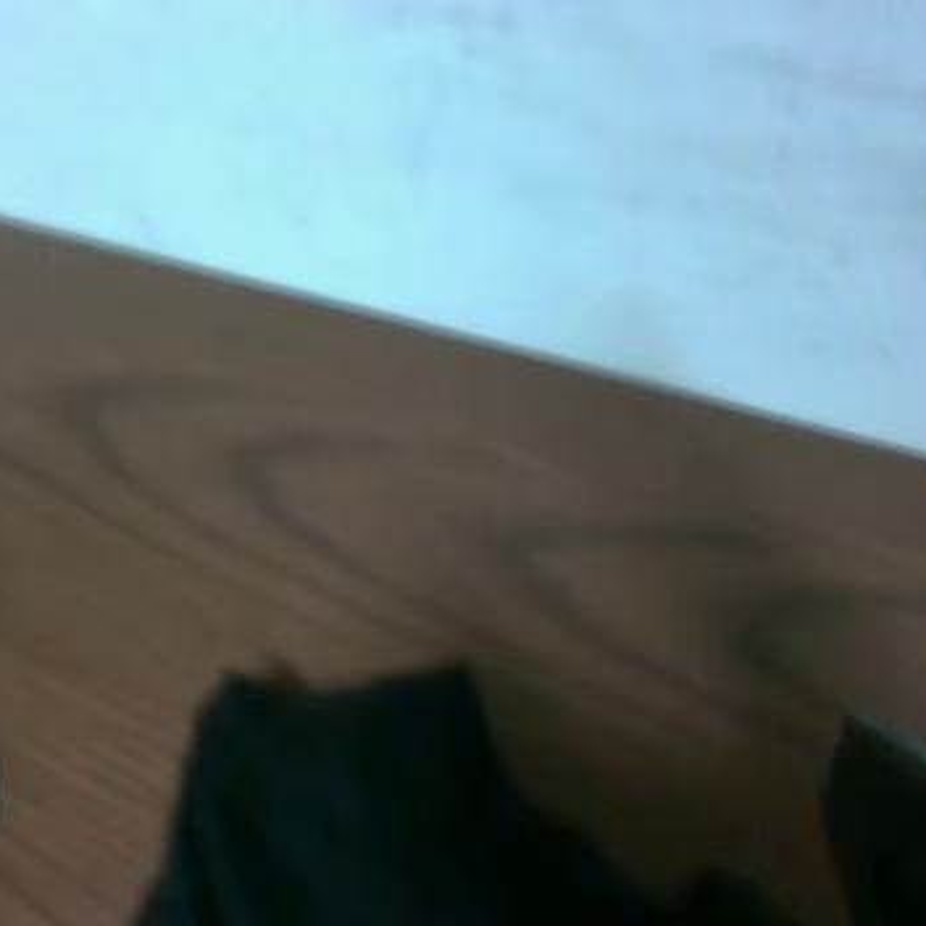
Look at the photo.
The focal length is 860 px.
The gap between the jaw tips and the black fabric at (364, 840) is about 17.8 cm.
